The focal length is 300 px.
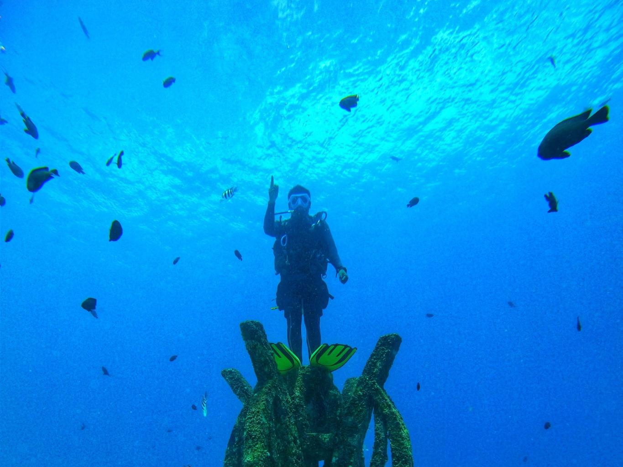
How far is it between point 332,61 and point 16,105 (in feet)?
60.6

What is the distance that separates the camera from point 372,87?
712 inches

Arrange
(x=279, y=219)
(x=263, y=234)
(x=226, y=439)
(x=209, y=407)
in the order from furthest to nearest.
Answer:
(x=209, y=407)
(x=226, y=439)
(x=263, y=234)
(x=279, y=219)

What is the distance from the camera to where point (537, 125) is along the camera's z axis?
2278 cm

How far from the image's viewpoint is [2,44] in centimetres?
1658

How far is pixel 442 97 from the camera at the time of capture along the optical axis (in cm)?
1916

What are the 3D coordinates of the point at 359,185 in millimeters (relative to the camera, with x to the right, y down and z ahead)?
(4305, -4326, 27047)

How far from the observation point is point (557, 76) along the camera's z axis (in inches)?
741

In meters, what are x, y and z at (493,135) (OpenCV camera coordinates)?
(14.05, -7.61, 23.28)

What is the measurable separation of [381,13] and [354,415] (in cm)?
1780

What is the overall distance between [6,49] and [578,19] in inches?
1217

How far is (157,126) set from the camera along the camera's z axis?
20484mm

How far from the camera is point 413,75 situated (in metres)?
17.6

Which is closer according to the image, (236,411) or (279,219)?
(279,219)

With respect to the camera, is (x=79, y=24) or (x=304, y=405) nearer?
(x=304, y=405)

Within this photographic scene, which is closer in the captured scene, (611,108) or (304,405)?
(304,405)

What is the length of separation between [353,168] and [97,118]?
18440 mm

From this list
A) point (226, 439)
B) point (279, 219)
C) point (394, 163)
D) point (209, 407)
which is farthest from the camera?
point (209, 407)

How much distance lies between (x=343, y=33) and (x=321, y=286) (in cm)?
1484

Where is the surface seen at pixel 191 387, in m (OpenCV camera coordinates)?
(-29.00, 37.33, 72.75)

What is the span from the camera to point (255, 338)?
2.30 meters

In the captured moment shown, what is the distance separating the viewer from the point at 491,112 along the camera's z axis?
20922mm

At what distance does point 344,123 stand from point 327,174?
17.6ft
